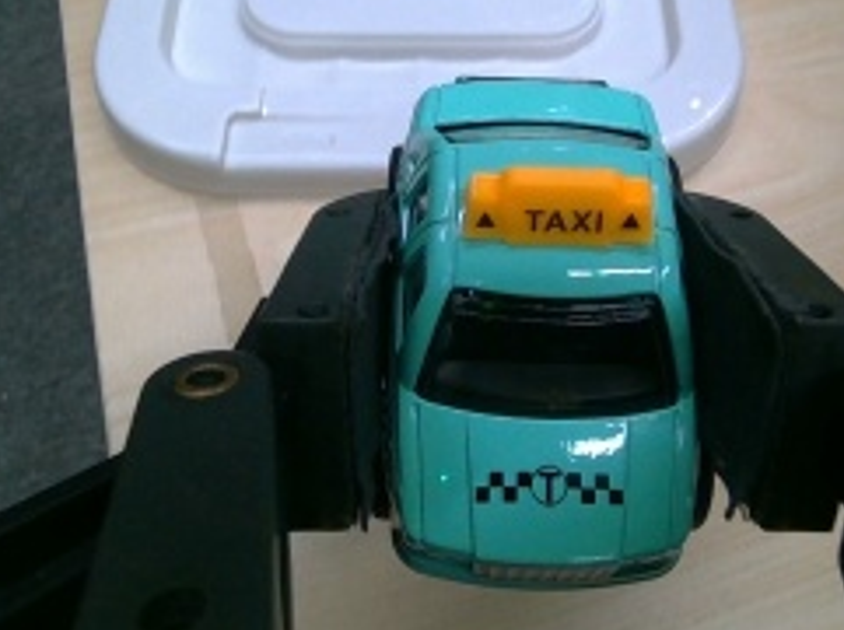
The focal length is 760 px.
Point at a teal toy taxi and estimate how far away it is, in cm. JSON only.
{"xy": [541, 337], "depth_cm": 8.7}
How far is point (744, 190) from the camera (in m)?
0.19
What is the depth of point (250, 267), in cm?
17.7
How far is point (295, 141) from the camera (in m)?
0.18
